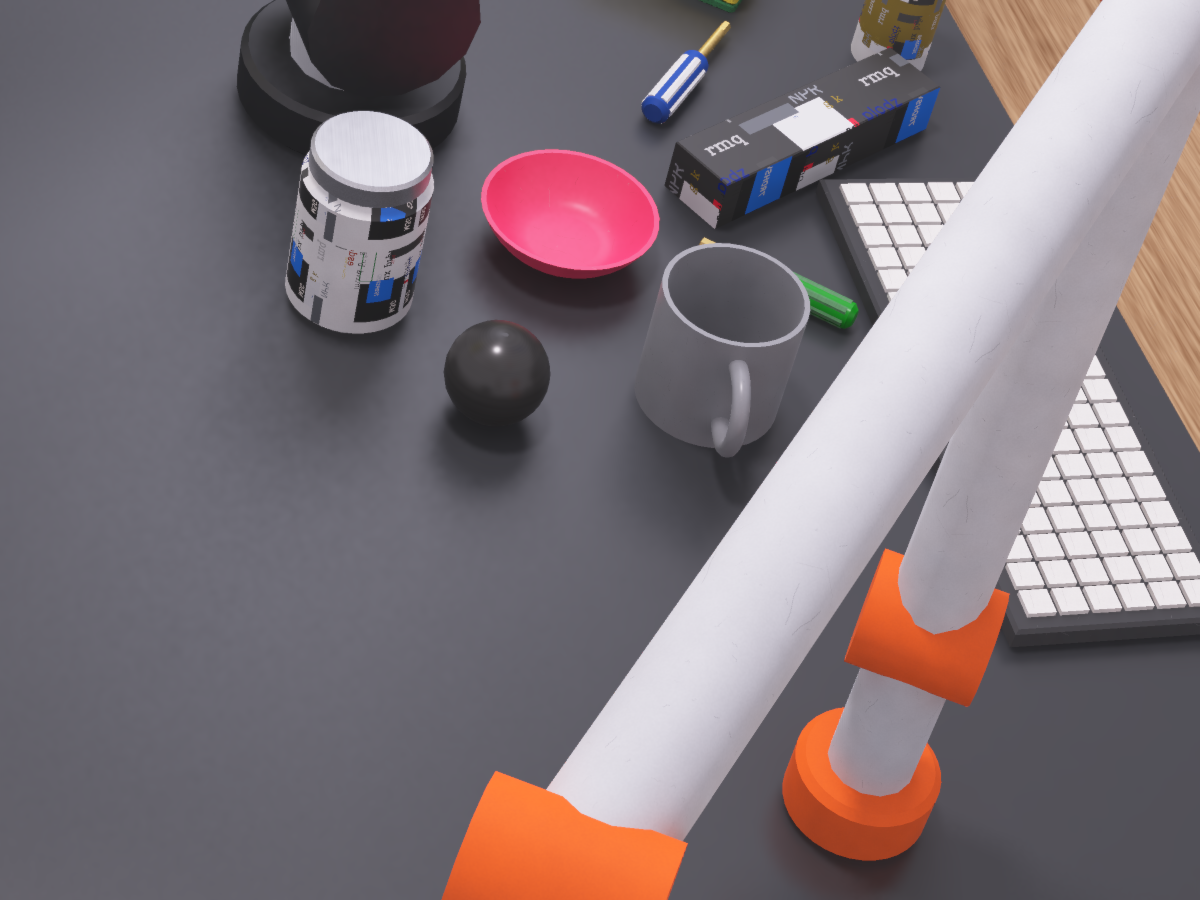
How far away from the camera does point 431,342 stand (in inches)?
59.85

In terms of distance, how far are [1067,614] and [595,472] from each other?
260 mm

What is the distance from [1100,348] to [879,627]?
0.430 metres

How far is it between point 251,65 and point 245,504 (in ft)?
1.045

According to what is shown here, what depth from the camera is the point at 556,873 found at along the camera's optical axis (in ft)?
2.553

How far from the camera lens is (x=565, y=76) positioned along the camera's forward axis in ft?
5.606

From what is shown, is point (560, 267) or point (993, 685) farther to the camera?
point (560, 267)

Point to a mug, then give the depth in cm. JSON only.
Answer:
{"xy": [709, 369], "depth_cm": 146.4}

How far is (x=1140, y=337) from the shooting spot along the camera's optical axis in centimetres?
289.3

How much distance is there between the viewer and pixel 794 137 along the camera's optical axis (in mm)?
1651

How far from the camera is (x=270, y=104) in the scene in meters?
1.596

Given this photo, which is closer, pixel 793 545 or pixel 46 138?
pixel 793 545

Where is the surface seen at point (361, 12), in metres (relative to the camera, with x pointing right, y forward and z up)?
(-0.133, 1.537, 0.243)

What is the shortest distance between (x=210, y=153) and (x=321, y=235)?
16.4 cm

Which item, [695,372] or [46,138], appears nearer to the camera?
[695,372]

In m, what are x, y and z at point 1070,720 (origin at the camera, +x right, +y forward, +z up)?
(0.241, 1.414, -0.138)

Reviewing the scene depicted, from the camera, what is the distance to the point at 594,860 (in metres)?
0.780

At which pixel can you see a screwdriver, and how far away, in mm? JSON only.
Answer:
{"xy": [680, 80], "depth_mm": 1696}

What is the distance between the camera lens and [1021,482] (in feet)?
3.833
